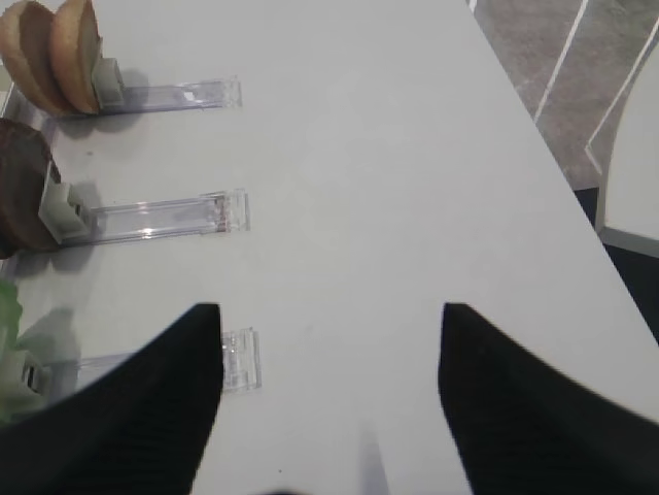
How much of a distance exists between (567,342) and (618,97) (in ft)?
5.45

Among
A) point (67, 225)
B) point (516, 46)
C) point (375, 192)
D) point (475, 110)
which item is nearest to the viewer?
point (67, 225)

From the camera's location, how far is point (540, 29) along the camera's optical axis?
187.7 cm

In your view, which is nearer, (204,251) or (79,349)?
(79,349)

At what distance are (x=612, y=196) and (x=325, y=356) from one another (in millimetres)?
276

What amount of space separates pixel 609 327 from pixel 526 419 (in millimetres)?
301

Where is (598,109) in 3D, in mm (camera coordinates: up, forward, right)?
(400, 1662, 873)

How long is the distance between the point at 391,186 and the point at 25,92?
10.83 inches

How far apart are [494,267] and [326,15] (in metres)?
0.33

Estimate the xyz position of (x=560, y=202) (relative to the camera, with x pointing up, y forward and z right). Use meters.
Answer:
(0.023, 0.400, 0.181)

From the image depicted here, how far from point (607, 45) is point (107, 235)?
2.03 meters

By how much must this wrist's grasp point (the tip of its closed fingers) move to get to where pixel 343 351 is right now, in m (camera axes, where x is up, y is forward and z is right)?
(-0.048, 0.185, 0.007)

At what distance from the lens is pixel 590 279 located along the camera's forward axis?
1.171ft

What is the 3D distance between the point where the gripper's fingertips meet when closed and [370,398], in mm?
185

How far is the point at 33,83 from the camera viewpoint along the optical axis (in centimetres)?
35.1

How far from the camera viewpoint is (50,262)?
0.33 meters

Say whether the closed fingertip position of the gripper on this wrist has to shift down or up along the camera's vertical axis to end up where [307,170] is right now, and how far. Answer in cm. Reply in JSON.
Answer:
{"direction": "up", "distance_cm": 7.4}

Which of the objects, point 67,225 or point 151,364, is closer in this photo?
point 151,364

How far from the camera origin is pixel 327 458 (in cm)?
27.3

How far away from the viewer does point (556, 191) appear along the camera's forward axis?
40.7 cm

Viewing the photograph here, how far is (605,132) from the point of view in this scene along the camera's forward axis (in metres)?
1.59

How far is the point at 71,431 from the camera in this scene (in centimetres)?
6.6

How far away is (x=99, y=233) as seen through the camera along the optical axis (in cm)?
34.7

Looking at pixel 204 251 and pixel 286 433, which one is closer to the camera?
pixel 286 433

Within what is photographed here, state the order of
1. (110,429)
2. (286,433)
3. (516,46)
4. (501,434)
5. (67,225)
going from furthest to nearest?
(516,46) → (67,225) → (286,433) → (501,434) → (110,429)

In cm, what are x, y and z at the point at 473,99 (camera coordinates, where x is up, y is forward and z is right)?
(12.3, 46.9, 13.1)

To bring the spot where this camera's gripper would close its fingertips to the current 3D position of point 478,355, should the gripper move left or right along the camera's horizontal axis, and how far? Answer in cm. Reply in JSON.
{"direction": "right", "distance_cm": 2.8}
